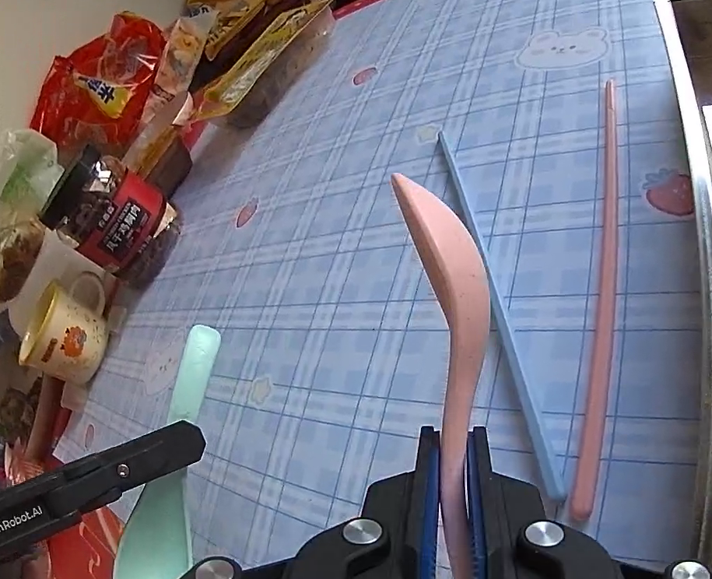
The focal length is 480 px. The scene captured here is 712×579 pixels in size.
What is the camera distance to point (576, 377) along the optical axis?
0.539 feet

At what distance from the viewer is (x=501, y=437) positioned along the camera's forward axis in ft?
0.563

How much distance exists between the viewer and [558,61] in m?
0.262

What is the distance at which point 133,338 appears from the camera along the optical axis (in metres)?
0.435

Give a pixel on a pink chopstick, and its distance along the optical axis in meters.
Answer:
(605, 307), 0.167 meters

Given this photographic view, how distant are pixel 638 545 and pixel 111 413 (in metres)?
0.427

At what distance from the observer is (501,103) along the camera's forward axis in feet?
0.891

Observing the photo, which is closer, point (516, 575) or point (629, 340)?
point (516, 575)

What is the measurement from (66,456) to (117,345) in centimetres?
14.1

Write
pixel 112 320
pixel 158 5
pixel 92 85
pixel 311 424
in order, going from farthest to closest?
pixel 158 5, pixel 92 85, pixel 112 320, pixel 311 424

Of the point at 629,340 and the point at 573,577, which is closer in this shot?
the point at 573,577

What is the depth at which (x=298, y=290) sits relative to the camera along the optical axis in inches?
11.73

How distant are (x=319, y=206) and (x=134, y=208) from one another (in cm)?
22.3

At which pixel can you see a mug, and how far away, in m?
[61, 333], 0.419 m

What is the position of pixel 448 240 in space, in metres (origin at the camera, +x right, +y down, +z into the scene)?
(0.023, -0.012, 0.117)

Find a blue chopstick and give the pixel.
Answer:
(500, 321)

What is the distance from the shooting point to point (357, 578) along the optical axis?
0.071 meters

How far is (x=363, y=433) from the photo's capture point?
0.214 meters

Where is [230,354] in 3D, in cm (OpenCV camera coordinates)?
(-8.5, 4.2, 31.1)

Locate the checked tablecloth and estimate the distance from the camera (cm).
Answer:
[329,298], 27.5 cm

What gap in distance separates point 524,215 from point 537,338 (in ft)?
0.216
